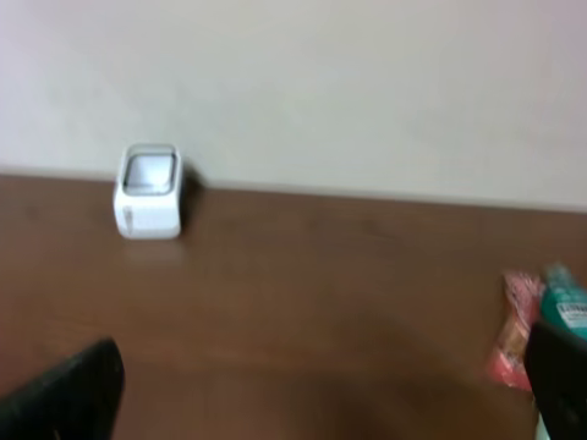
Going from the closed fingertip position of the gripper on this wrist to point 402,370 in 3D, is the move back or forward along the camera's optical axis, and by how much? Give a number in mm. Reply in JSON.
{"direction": "forward", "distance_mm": 328}

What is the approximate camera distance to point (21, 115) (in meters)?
0.659

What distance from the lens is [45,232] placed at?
23.18 inches

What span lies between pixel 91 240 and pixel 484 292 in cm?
55.1

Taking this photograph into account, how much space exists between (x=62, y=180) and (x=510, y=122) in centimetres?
74.6

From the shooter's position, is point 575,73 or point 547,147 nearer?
point 575,73

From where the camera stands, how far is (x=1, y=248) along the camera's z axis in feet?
1.840

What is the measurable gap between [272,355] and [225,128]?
368mm

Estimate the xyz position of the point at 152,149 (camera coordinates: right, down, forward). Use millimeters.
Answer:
(-212, -106, 608)

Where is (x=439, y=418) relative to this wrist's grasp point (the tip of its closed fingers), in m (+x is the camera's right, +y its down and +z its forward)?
(0.139, 0.161, 0.286)

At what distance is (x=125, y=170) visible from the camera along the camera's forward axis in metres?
0.582

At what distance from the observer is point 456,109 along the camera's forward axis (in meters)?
0.587

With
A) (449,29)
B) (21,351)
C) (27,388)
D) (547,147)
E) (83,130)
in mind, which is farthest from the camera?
(83,130)

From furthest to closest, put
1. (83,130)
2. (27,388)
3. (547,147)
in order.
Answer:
1. (83,130)
2. (547,147)
3. (27,388)

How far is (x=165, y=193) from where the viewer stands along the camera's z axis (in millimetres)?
561

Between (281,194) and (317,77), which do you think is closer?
(317,77)

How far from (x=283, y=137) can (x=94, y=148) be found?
1.056 ft

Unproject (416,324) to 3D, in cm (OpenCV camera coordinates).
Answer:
(14.9, 12.7, 47.3)

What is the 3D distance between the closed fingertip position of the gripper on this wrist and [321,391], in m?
0.340

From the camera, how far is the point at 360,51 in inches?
21.77

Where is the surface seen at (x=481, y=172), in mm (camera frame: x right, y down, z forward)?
(314, -79, 646)

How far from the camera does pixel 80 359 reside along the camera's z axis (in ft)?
0.252

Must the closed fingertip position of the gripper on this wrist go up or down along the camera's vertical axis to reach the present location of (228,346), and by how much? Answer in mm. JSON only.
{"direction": "down", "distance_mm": 106}

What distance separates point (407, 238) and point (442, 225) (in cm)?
7.3

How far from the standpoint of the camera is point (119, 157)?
0.690 metres

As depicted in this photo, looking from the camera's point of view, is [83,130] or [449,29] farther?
[83,130]

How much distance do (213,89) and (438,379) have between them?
49.7cm
